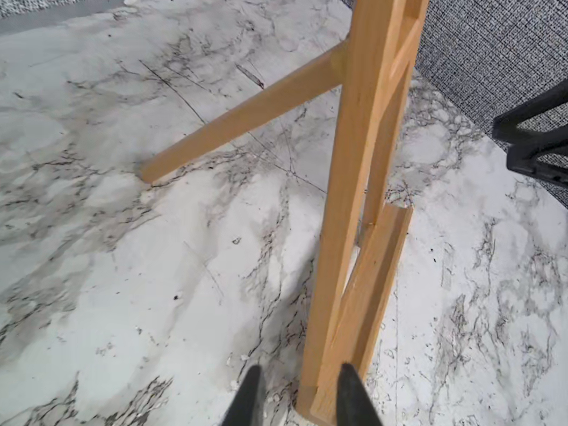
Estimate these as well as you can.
- the easel relative to gripper: Right by 0.027 meters; up by 0.062 meters; forward by 0.075 meters.
